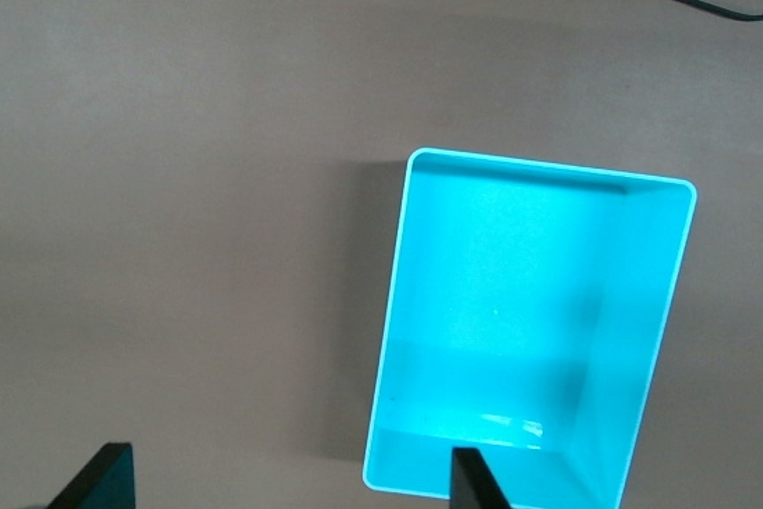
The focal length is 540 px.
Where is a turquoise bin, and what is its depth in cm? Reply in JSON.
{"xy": [534, 271], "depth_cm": 53.5}
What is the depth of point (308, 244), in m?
0.548
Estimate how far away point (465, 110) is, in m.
0.517
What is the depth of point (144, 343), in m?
0.578
